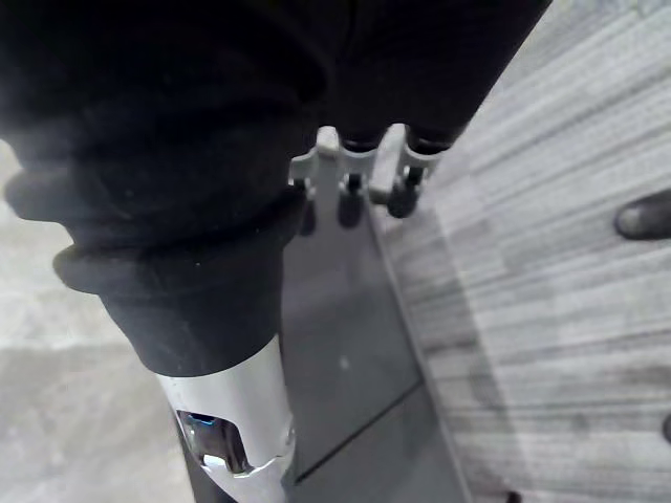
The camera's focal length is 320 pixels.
Can you tell how far pixel <31, 416> is from the camera?
20.5 cm

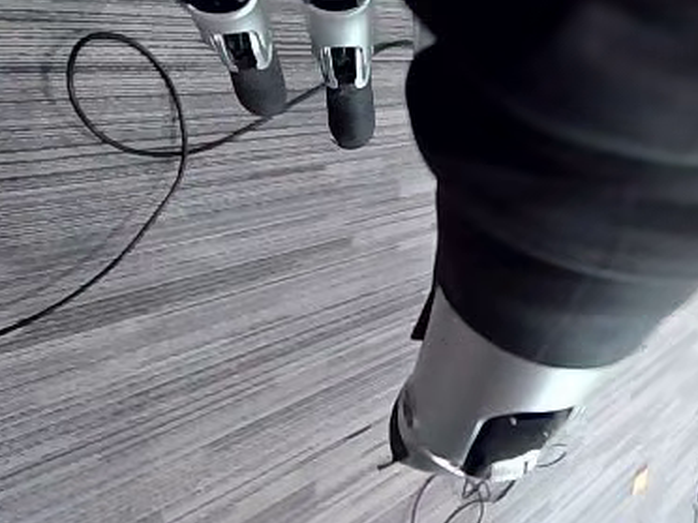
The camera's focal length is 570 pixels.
Can you tell how far pixel <618, 169> is from the camera?
5.7 cm

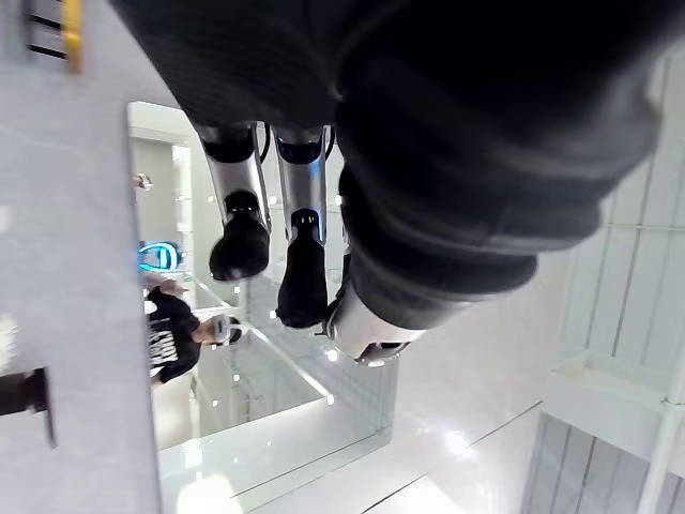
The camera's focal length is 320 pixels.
Can you tell how far pixel <478, 387> is from the camera?
117.8 cm

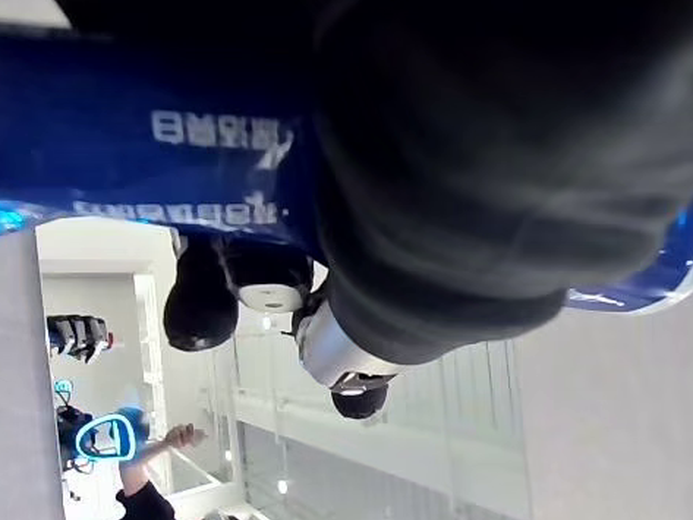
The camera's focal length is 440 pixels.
Can you tell how far pixel <554, 197> is from the camera?
5.8 cm

